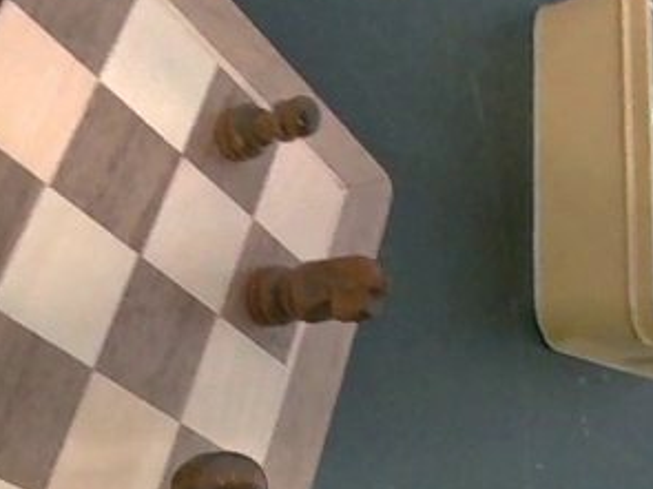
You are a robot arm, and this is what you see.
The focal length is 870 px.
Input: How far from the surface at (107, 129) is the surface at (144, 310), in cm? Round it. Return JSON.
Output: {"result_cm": 4}
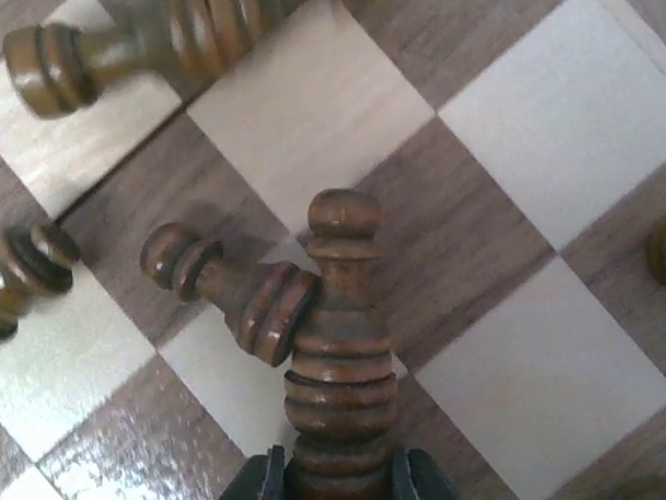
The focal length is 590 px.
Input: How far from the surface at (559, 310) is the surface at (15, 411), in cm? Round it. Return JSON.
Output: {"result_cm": 9}
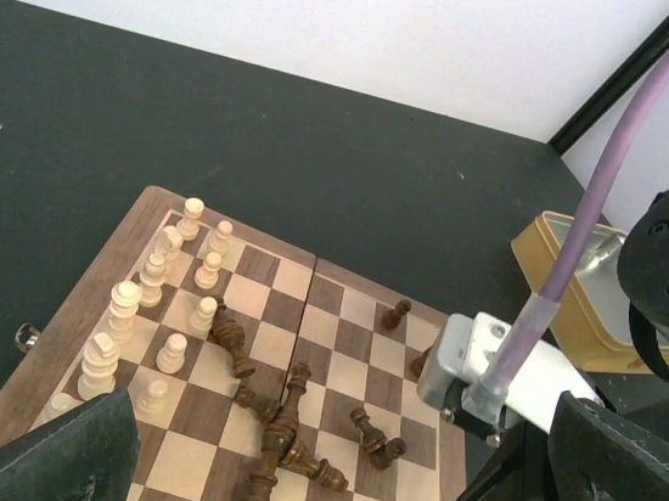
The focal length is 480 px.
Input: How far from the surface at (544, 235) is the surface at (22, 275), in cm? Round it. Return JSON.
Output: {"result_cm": 51}
